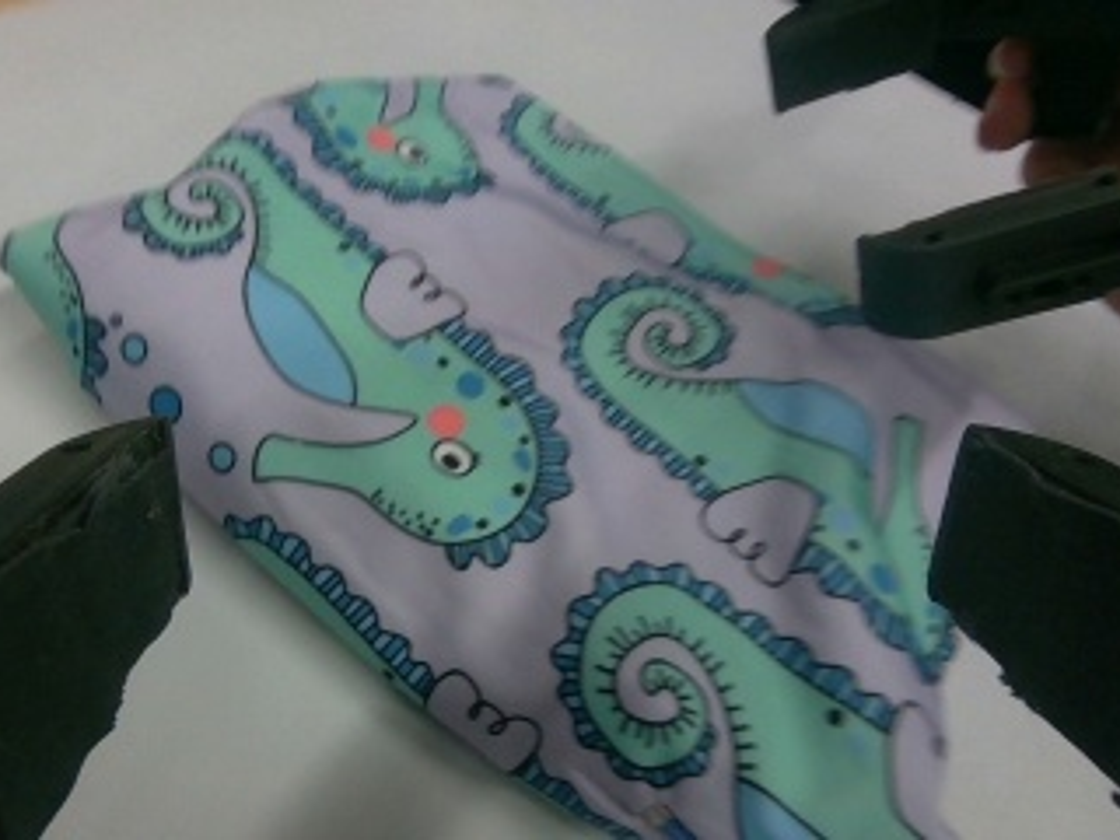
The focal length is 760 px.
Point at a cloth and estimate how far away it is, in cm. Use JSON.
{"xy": [533, 435], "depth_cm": 16.0}
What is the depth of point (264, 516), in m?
0.150
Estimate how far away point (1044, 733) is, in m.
0.183
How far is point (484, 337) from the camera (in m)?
0.172
